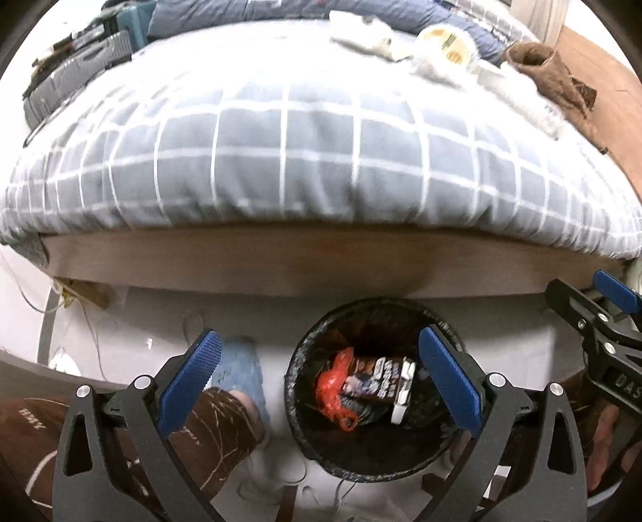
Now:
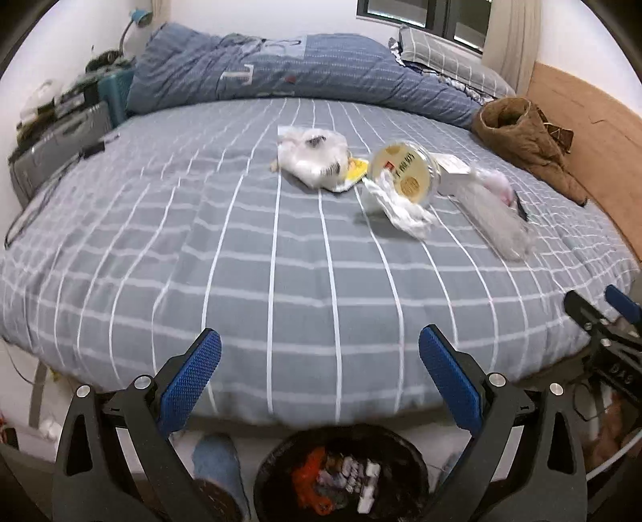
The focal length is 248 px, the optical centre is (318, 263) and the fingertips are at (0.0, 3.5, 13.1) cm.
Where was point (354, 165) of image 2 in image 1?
[399, 49]
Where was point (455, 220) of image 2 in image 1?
[493, 98]
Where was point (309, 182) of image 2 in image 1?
[364, 46]
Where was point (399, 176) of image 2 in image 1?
[444, 51]
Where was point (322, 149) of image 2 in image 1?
[374, 26]
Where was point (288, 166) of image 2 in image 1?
[344, 35]
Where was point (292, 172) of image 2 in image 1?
[348, 41]
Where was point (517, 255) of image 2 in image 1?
[548, 131]
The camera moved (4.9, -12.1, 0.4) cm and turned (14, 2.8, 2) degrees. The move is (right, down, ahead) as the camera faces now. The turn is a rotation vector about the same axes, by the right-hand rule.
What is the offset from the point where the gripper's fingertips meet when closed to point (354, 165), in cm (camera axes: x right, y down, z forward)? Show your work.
Same point in image 1: (399, 49)
Lens distortion: too large to triangulate
Depth ≈ 32.8 cm
Right of the camera ≈ 5.0 cm
Down from the camera ≈ -13.9 cm
Offset = (right, down, depth) - fingertips = (5.0, -13.9, 32.8) - (0.0, 3.5, 13.1) = (5.0, -17.4, 19.7) cm
Between the fingers? no
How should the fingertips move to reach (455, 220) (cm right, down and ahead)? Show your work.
Same point in image 1: (493, 98)
Lens distortion: too large to triangulate
Depth ≈ 27.7 cm
Right of the camera ≈ 17.4 cm
Down from the camera ≈ -5.5 cm
Offset = (right, down, depth) - fingertips = (17.4, -5.5, 27.7) - (0.0, 3.5, 13.1) = (17.4, -9.0, 14.6) cm
Between the fingers? no
